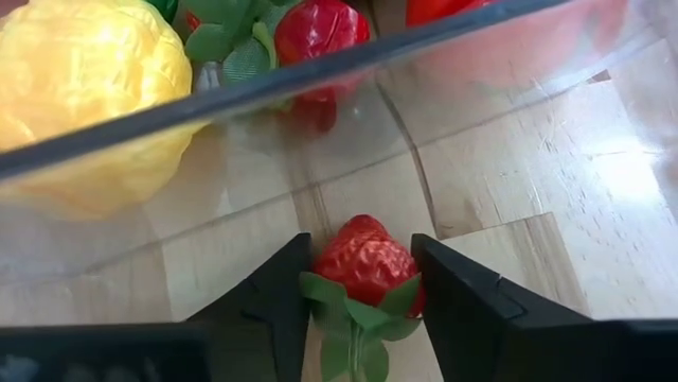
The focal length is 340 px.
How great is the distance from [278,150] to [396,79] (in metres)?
0.051

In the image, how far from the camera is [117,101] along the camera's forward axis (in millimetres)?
73

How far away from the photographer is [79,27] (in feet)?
0.246

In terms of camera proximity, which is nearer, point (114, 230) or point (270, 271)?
point (270, 271)

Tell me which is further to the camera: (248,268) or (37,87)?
(248,268)

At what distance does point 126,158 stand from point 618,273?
0.154 m

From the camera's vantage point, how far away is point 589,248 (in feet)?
0.390

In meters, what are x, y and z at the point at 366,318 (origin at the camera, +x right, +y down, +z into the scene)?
(0.007, 0.030, 0.082)

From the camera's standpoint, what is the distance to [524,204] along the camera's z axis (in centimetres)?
12.1

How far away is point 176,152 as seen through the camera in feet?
0.293

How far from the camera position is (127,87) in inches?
2.93

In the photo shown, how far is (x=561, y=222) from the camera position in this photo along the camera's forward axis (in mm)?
120

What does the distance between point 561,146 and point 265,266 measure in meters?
0.116

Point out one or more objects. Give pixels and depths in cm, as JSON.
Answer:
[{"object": "yellow fruit", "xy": [91, 79], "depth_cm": 7.1}, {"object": "strawberry", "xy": [363, 263], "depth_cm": 8.7}]

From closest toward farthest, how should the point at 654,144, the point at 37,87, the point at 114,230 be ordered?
the point at 37,87 → the point at 114,230 → the point at 654,144

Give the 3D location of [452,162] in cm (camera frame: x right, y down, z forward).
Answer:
(4.1, -1.0, 12.2)

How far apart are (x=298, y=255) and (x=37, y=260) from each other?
0.276 feet

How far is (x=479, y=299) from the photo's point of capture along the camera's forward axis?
6.6 centimetres
